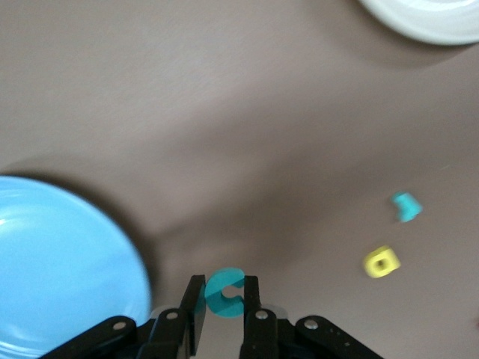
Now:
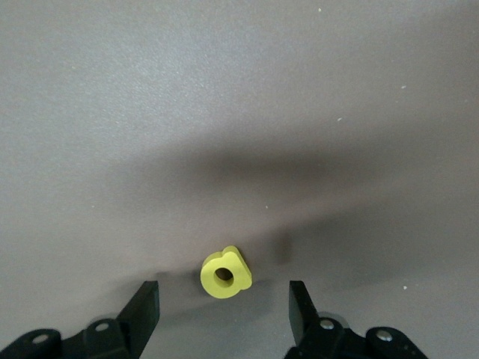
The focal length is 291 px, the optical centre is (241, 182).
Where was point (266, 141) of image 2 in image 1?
[396, 186]
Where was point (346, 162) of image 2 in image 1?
[441, 192]
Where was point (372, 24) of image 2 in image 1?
[456, 114]
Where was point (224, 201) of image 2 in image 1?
[372, 222]
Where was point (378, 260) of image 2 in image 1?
[460, 245]
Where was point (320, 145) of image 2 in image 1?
[426, 184]
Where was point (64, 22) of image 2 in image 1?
[285, 137]
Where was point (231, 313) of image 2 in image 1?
[375, 285]
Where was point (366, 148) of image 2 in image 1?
[453, 182]
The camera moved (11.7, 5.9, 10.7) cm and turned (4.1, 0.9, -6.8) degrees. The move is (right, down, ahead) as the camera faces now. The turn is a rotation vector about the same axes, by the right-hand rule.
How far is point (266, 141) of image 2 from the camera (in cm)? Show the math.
Same point in image 1: (396, 186)
Lens distortion: small
Corrected for the turn = (396, 186) rotated by (-4.1, -0.9, 6.8) degrees = (388, 225)
Parallax in x = 388 - 266 = 122 px
Pixels from centre = 388 - 241 = 147 px
Depth = (focal length * move right - pixels from centre * move ahead) / parallax = (291 * 11.7 - 147 * 10.7) / 122 = (3404.7 - 1572.9) / 122 = 1831.8 / 122 = 15.0 cm
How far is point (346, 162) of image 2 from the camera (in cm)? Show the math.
Same point in image 1: (441, 192)
Lens distortion: small
Corrected for the turn = (441, 192) rotated by (-4.1, -0.9, 6.8) degrees = (432, 236)
Parallax in x = 432 - 346 = 86 px
Pixels from centre = 432 - 241 = 191 px
Depth = (focal length * move right - pixels from centre * move ahead) / parallax = (291 * 11.7 - 191 * 10.7) / 86 = (3404.7 - 2043.7) / 86 = 1361 / 86 = 15.8 cm
